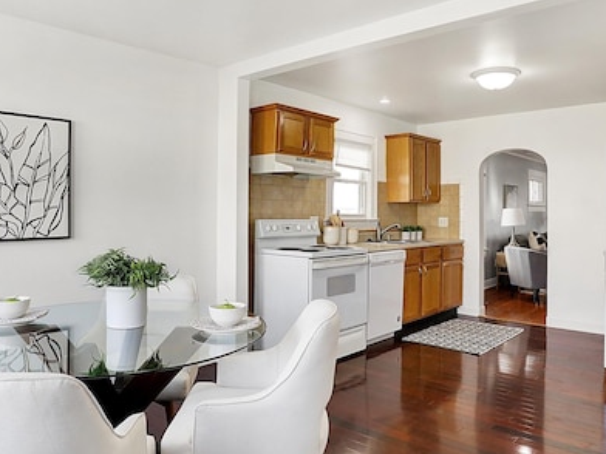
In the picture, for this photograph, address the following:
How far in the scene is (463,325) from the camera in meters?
5.93

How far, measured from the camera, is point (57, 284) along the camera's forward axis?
3.40 metres

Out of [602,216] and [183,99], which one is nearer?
[183,99]

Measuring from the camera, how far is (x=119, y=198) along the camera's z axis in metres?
3.69

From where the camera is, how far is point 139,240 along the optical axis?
3814 mm

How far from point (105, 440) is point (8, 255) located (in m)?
2.22

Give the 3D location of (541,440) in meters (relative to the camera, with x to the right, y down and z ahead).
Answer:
(1.29, 1.15, 2.93)

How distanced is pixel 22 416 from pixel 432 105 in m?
5.26

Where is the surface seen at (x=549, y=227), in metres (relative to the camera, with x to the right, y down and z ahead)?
(2.74, 0.00, 5.92)

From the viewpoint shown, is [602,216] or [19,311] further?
[602,216]

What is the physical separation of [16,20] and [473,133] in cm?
512

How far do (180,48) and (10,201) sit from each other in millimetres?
1555

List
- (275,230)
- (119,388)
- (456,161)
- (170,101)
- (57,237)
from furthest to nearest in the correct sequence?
(456,161), (275,230), (170,101), (57,237), (119,388)

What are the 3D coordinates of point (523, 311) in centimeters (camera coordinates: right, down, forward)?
(283, 107, 687)

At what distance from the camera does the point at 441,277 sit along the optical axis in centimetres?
602

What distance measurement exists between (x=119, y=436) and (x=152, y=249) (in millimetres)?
2518

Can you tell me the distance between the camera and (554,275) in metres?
5.89

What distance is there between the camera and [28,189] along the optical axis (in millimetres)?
3190

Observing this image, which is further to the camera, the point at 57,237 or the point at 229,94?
the point at 229,94

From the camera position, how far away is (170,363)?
1.78m

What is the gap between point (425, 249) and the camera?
5.72 m

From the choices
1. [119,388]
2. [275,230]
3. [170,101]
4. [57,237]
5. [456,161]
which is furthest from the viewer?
[456,161]

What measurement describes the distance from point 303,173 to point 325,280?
1049 mm
